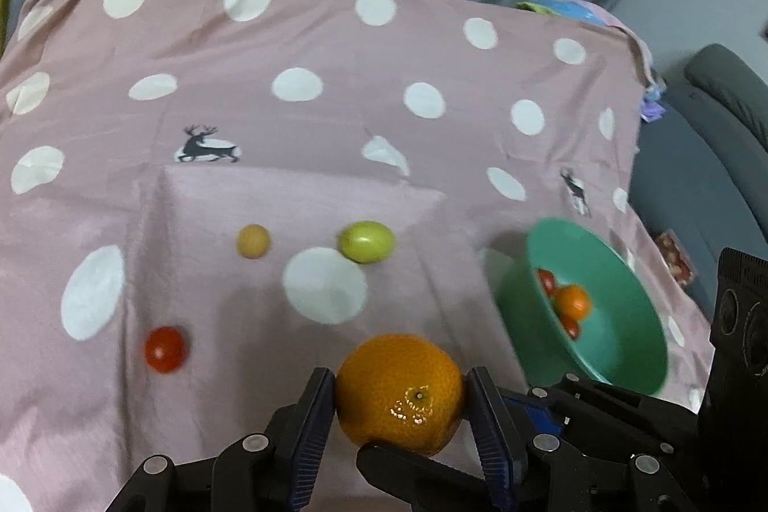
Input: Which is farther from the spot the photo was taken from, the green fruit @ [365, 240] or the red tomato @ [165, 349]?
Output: The green fruit.
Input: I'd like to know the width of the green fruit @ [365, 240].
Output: ~4.8 centimeters.
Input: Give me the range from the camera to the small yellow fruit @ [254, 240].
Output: ~25.1 centimeters.
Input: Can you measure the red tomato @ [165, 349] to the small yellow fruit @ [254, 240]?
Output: ~10.9 centimeters.
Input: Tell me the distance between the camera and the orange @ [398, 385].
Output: ~10.3 centimeters.
